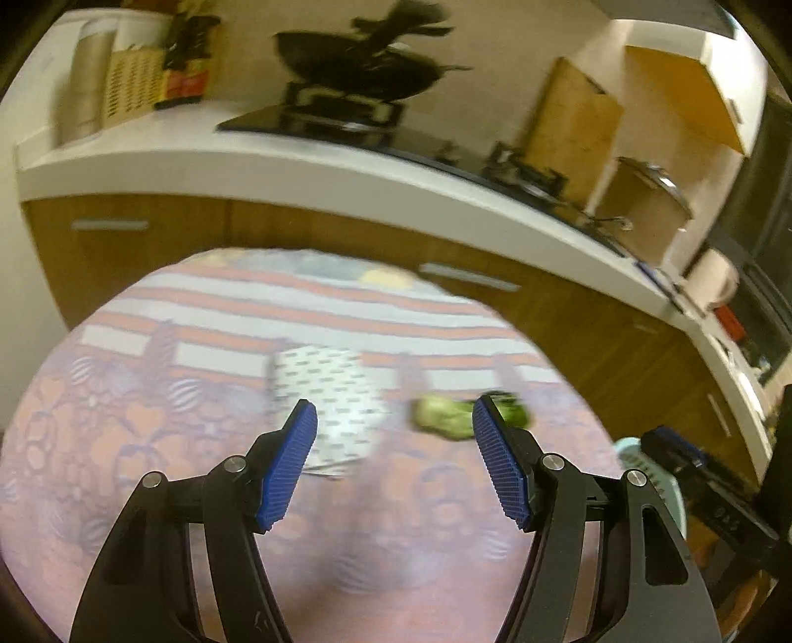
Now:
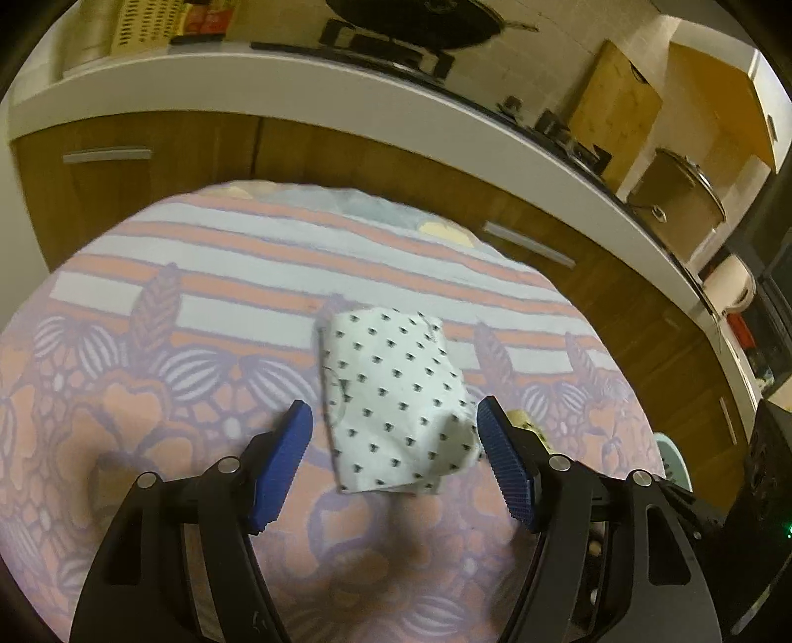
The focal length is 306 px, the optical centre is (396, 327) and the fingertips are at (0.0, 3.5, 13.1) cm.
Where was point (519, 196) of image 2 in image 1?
[448, 239]
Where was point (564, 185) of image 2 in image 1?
[493, 224]
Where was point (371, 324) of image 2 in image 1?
[306, 358]
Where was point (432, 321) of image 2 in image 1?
[352, 353]
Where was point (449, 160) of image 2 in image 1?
[380, 218]
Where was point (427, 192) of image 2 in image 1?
[370, 245]
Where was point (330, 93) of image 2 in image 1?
[278, 176]
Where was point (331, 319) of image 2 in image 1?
[275, 356]
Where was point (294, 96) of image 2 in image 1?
[251, 180]
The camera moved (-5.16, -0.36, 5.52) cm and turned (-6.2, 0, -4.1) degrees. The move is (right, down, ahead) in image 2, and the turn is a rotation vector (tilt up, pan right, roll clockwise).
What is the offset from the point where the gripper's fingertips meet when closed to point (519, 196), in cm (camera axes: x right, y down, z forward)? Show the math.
Match in image 1: (448, 239)
Lens distortion: too large to triangulate
Depth by eye ≈ 25.5 cm
Right of the camera ≈ 11.7 cm
Down from the camera ≈ -12.5 cm
Offset = (right, down, depth) − fingertips = (11.7, -12.5, 25.5) − (0.0, 3.5, 13.1) = (11.7, -16.0, 12.4) cm
Between the fingers? no
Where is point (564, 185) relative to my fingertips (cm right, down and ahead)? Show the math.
Match in image 1: (493, 224)
Lens distortion: too large to triangulate
Depth by eye ≈ 24.0 cm
Right of the camera ≈ 16.3 cm
Down from the camera ≈ -13.8 cm
Offset = (right, down, depth) − fingertips = (16.3, -13.8, 24.0) − (0.0, 3.5, 13.1) = (16.3, -17.3, 10.9) cm
Between the fingers? no
